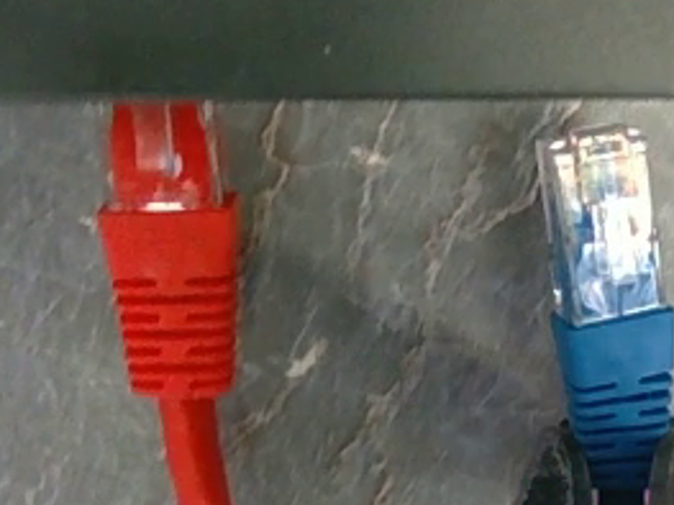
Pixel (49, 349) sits 5.7 in from the camera.
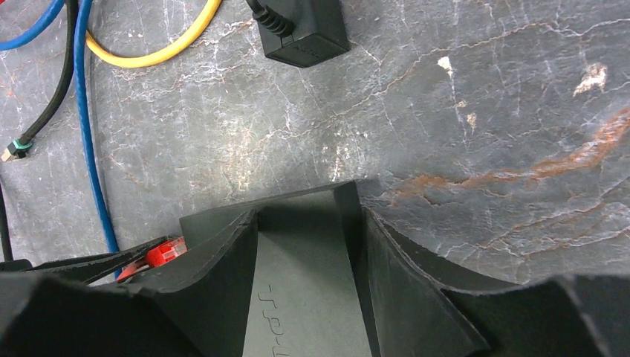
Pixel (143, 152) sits 8.9 in from the camera.
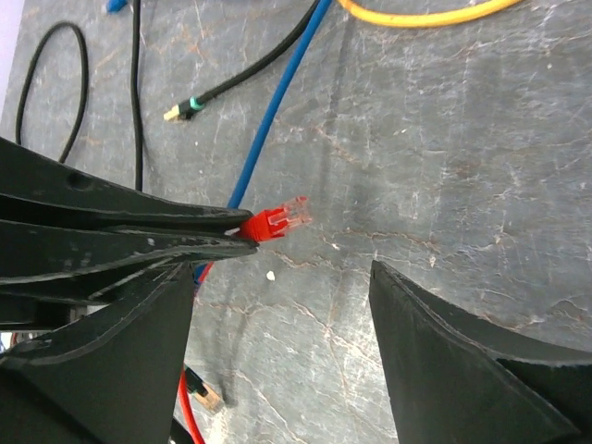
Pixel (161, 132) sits 14.5 in from the camera.
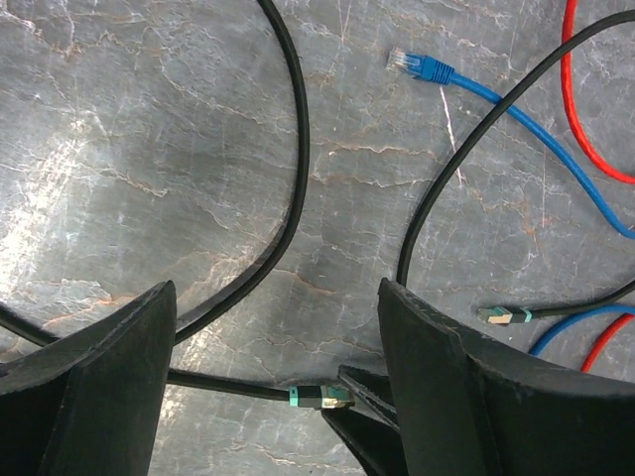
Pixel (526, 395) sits 2.5 in from the camera.
